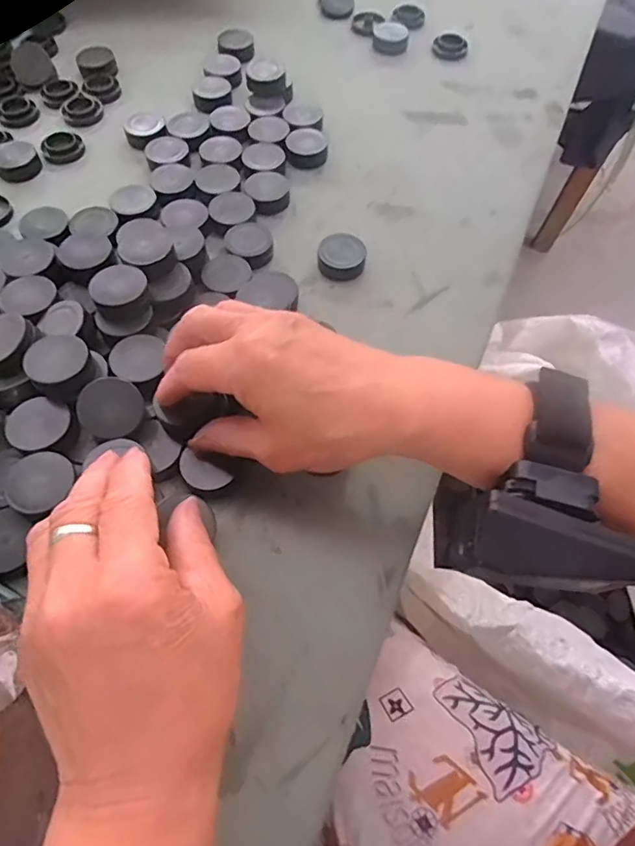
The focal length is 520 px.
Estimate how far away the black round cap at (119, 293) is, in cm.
30.9
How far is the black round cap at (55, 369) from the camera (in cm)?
28.3
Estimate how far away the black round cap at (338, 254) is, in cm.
36.0
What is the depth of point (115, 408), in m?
0.27
